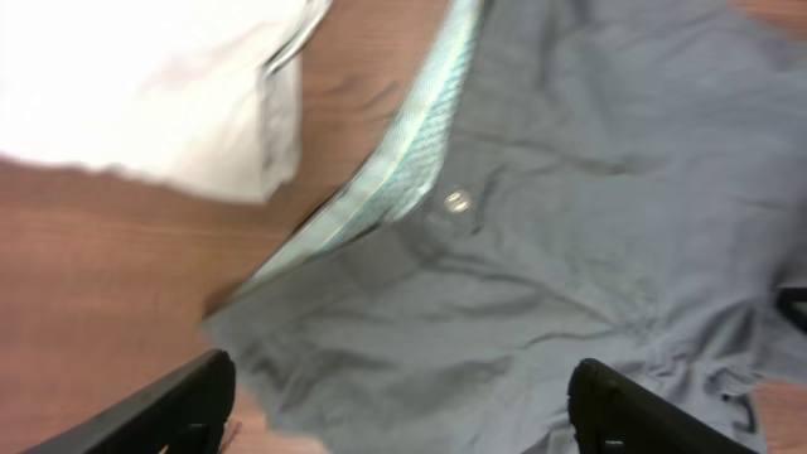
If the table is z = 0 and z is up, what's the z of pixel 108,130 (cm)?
4.9
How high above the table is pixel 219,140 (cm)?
4.9
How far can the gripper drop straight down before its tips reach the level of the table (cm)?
23.1
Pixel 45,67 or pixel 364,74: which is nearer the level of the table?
pixel 364,74
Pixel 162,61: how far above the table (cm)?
4.0
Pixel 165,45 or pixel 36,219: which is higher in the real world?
pixel 165,45
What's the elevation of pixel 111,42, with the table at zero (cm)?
3.9
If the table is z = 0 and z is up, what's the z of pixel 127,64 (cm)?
3.9
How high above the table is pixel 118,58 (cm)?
3.9
